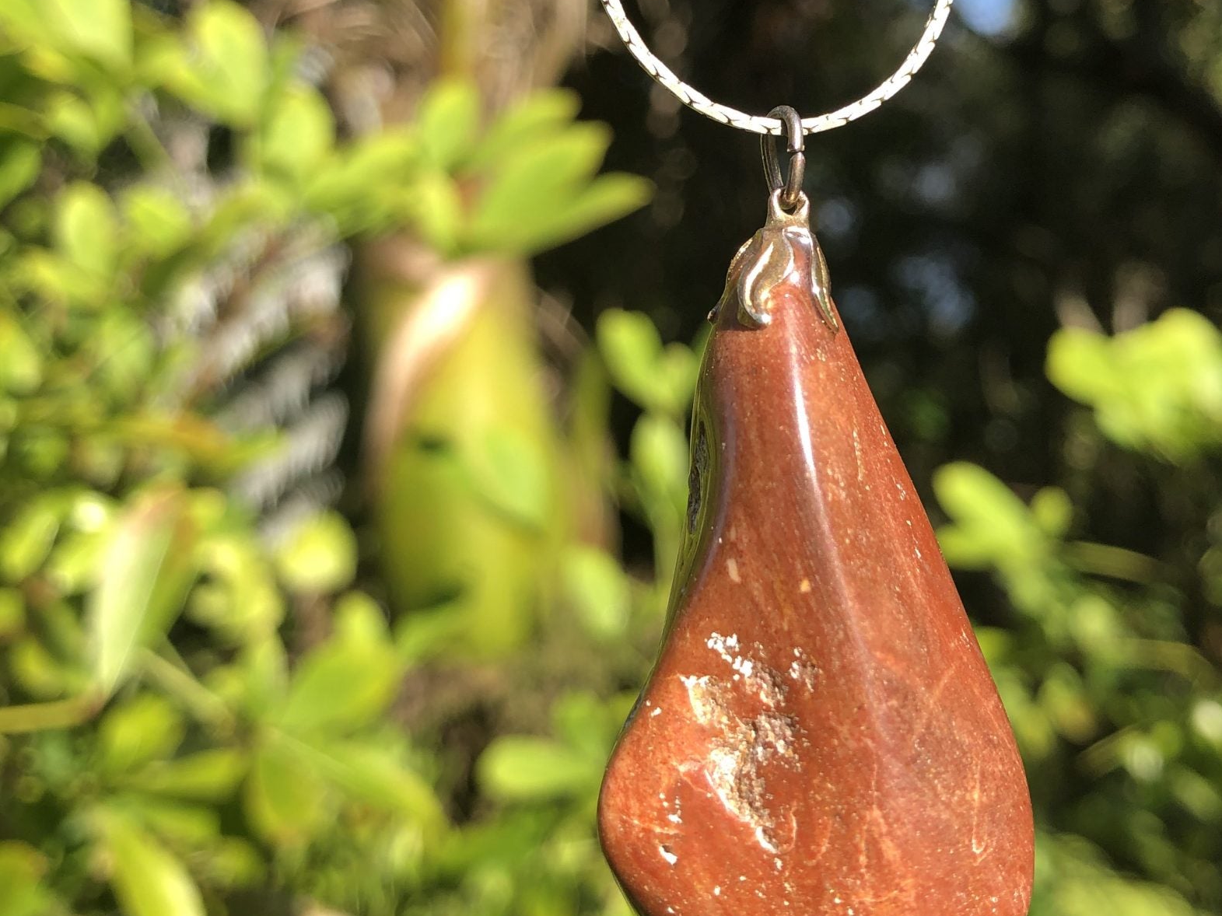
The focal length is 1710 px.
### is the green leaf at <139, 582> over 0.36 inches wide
Yes.

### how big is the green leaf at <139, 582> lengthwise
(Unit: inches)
End to end, the green leaf at <139, 582> spans about 2.0 inches.

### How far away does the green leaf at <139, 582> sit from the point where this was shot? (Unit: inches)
The depth of the green leaf at <139, 582> is 15.6 inches.

